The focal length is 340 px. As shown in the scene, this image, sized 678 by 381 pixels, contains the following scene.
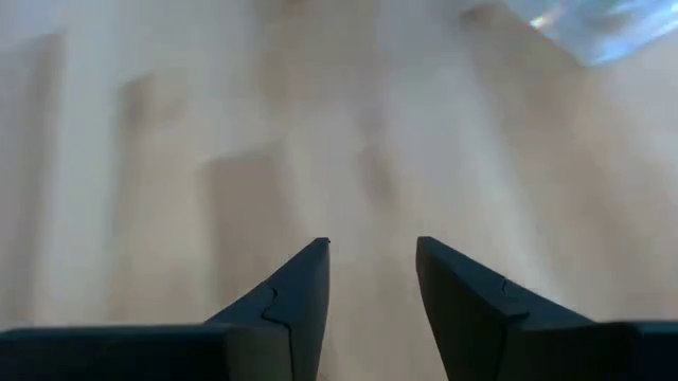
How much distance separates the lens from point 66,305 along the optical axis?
0.155 metres

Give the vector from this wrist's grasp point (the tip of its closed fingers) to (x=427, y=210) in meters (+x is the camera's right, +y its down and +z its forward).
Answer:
(0.023, -0.010, 0.031)

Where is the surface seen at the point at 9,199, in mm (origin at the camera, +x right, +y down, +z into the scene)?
(-178, 5, 180)

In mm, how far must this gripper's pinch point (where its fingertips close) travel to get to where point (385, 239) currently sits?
31

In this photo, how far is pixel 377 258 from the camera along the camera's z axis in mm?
138

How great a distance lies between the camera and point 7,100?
20.3cm

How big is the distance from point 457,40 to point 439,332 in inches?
5.31

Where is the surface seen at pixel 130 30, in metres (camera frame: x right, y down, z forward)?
(-0.129, -0.096, 0.204)

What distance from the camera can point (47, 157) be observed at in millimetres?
184

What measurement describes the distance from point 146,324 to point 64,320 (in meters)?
0.039

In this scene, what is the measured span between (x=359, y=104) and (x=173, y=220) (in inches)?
4.05

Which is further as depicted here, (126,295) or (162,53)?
(162,53)

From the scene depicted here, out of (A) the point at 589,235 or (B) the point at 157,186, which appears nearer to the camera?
(A) the point at 589,235

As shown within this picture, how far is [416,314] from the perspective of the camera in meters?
0.129

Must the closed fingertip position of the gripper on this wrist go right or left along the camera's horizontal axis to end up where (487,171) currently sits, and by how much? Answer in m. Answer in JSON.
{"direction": "right", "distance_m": 0.048}

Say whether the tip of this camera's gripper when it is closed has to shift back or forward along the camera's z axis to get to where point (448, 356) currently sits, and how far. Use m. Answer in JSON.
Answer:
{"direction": "back", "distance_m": 0.027}

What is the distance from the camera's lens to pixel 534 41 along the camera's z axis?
0.156 metres

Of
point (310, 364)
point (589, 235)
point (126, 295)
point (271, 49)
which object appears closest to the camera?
point (310, 364)

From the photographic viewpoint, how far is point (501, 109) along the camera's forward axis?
148 mm

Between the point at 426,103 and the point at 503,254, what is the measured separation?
73mm

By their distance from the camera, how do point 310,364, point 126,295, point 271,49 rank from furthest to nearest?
point 271,49 → point 126,295 → point 310,364

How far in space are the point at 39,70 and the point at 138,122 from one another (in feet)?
0.289

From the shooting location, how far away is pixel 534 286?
0.126 meters

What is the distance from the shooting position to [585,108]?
0.142 meters

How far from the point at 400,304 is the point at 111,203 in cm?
14.7

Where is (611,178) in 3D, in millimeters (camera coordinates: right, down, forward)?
(104, -5, 132)

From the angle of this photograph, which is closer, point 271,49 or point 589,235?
point 589,235
